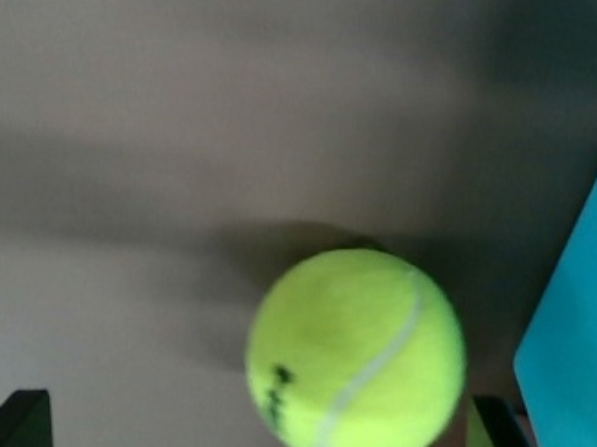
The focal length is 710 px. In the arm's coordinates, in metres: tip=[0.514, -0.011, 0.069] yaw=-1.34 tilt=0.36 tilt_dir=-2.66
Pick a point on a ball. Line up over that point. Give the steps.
Ball: at (356, 356)
Going straight down, the gripper lands at: (254, 239)
Offset right in the picture: about 0.024 m
Offset up in the picture: about -0.006 m
Picture right, in the arm's axes = (cos(yaw), sin(yaw)) = (cos(-1.34), sin(-1.34)) = (0.229, -0.973)
Picture up, in the arm's axes = (-sin(yaw), cos(yaw)) = (0.973, 0.229)
Move = offset right * picture right + offset up * picture up = 0.024 * (0.229, -0.973) + (-0.006) * (0.973, 0.229) = (0.000, -0.025) m
New position = tip + move = (0.514, -0.011) + (0.000, -0.025) = (0.514, -0.036) m
Distance to move = sqrt(0.000^2 + (-0.025)^2) = 0.025 m
Lined up to begin with (within 0.02 m)? 0.025 >= 0.02, so no
